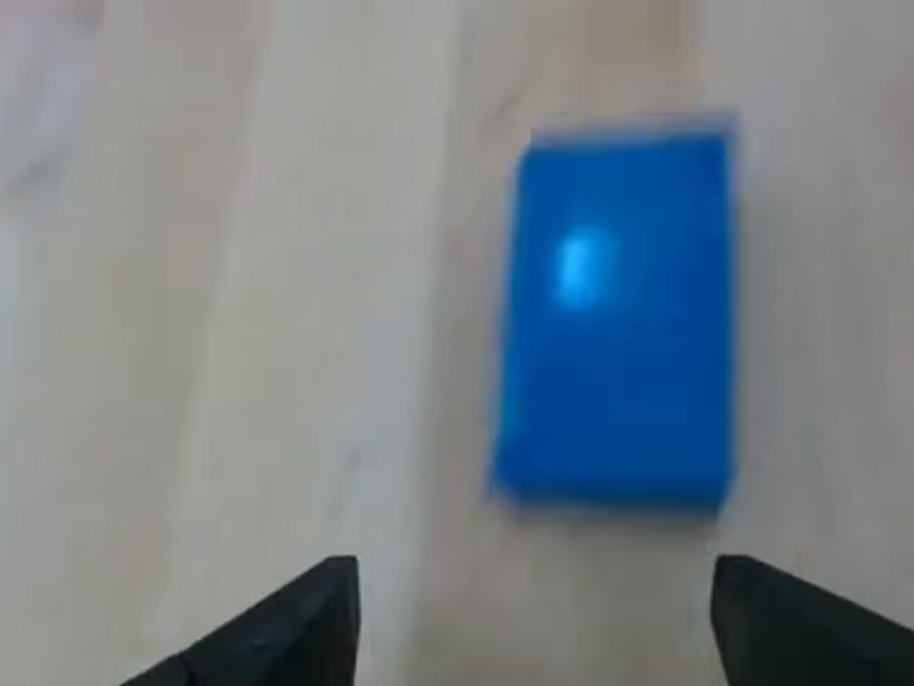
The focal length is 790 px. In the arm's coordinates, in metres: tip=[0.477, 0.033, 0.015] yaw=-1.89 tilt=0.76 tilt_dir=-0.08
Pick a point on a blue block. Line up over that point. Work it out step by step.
Blue block: pixel (617, 343)
Where the gripper would land: (544, 600)
Gap right in the image ~ 0.014 m
Gap up in the image ~ 0.033 m
Image right, in the arm's axes = (cos(yaw), sin(yaw)) = (cos(-1.89), sin(-1.89)) = (-0.314, -0.949)
Image up, in the arm's axes = (-sin(yaw), cos(yaw)) = (0.949, -0.314)
Move = gap right * image right + gap up * image up = 0.014 * (-0.314, -0.949) + 0.033 * (0.949, -0.314) = (0.027, -0.024) m
New position = tip + move = (0.477, 0.033) + (0.027, -0.024) = (0.504, 0.009) m
Length of the move = sqrt(0.027**2 + (-0.024)**2) = 0.036 m
Lined up before the move (within 0.02 m)? 0.036 >= 0.02, so no
